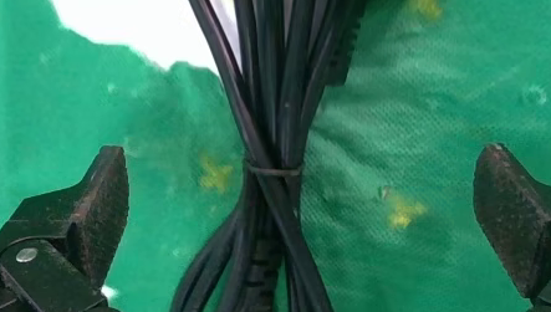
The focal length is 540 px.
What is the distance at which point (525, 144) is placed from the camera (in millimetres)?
178

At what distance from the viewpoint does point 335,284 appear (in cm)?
20.1

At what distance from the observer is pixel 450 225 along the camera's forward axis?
0.188 metres

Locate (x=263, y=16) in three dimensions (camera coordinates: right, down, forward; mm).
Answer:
(-4, -39, 151)

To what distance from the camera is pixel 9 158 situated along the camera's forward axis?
0.723ft

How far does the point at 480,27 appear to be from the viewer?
17.3cm

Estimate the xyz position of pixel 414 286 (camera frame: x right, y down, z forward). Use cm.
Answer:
(4.9, 4.6, 19.5)

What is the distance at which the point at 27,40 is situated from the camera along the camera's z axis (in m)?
0.208

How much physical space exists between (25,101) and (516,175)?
0.180 m

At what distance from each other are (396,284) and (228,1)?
116 millimetres

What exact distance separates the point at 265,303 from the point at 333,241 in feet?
0.121

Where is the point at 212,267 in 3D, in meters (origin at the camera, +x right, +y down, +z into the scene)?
(-0.021, 0.037, 0.182)

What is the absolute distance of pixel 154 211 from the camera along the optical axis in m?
0.211

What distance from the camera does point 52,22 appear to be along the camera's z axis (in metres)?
0.204

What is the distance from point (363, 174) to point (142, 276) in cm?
9.8

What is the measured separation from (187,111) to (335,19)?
2.93 inches

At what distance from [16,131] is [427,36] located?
16.2 cm

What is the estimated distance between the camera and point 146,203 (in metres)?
0.211
